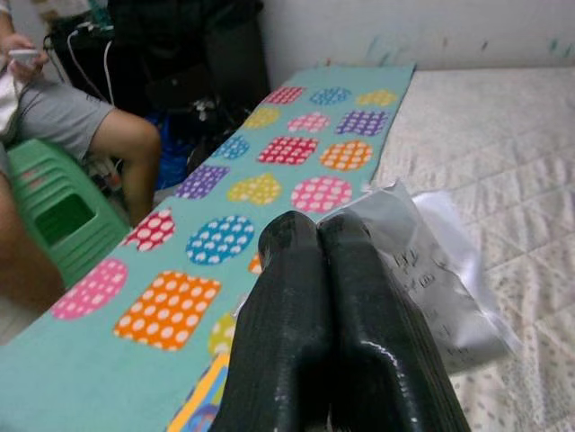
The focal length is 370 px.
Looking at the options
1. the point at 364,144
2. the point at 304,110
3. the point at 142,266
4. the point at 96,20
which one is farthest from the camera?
the point at 96,20

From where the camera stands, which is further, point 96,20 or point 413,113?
point 96,20

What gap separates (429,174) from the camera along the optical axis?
2.532 feet

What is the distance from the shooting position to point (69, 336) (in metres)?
0.581

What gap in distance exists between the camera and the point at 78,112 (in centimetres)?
97.6

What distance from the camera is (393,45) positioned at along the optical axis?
1256 mm

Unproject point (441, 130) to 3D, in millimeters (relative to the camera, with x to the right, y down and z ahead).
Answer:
(388, -210, 904)

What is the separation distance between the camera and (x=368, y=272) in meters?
0.069

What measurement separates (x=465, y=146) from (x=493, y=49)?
1.780 feet

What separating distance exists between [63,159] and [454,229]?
1.134m

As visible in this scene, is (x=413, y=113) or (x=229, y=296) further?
(x=413, y=113)

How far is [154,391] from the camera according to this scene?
0.487 m

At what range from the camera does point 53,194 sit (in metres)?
1.011

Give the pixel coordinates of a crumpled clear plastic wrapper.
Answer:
(432, 270)

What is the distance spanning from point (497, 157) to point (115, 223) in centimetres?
108.8

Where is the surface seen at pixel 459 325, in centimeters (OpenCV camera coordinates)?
(4.7, 3.0, 9.9)

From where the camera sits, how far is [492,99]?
0.987 metres

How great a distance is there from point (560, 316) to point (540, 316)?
0.077 ft
